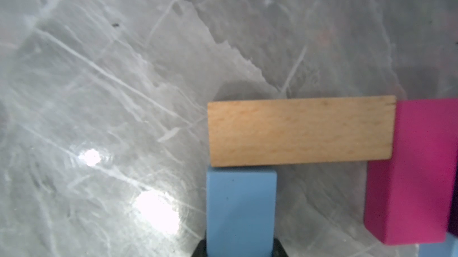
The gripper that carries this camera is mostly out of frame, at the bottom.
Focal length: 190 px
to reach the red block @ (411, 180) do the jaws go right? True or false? True.
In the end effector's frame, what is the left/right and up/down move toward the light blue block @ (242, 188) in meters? Left: 0.000 m; up: 0.038 m.
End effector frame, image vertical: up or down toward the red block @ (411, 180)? Up.
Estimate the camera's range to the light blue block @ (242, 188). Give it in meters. ~0.076 m.
